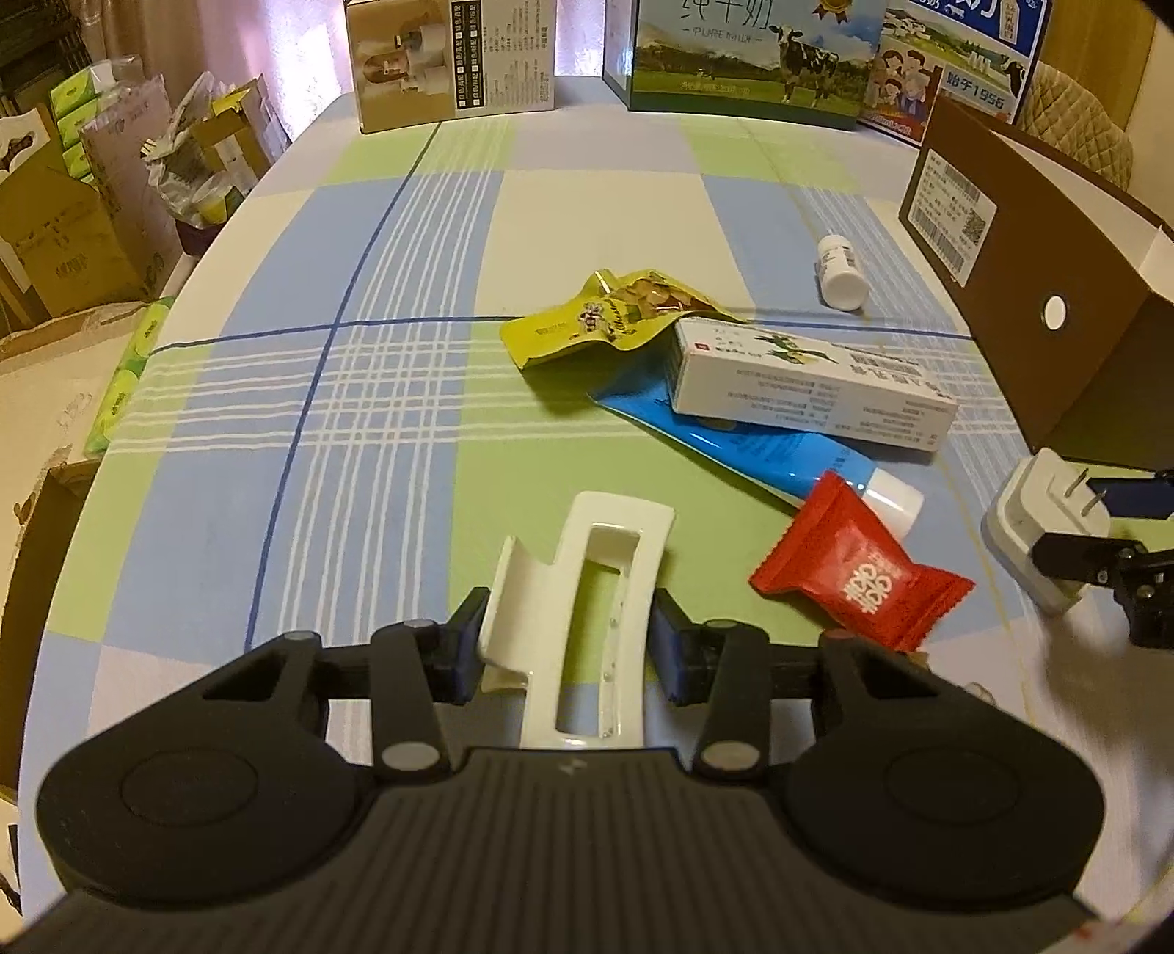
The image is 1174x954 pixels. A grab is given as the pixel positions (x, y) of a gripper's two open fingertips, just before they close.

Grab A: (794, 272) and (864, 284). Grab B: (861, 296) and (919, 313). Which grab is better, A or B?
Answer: A

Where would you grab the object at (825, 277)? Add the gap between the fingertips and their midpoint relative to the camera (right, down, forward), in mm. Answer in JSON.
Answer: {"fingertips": [[815, 250], [852, 315]], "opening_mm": 64, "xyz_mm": [152, -110, 282]}

